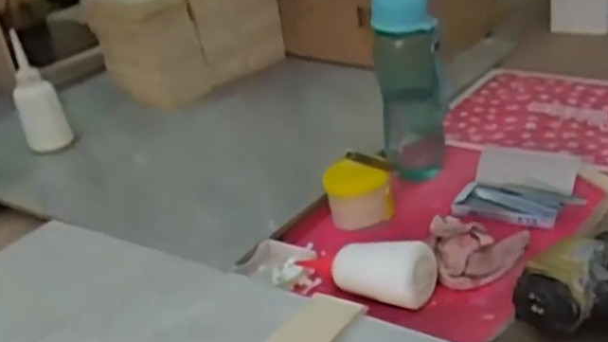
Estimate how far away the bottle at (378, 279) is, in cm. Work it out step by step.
Endpoints: (331, 275), (438, 275)
Real size ≈ 10.9 cm
Size in the image = 438 − 331 = 107 px
Focal length ≈ 750 px
Depth = focal length × real size ÷ size in the image = 750 × 10.9 ÷ 107 = 76.4 cm
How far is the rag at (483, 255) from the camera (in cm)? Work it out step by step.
Endpoints: (427, 239), (530, 239)
Real size ≈ 10.6 cm
Size in the image = 530 − 427 = 103 px
Depth = focal length × real size ÷ size in the image = 750 × 10.6 ÷ 103 = 77.2 cm
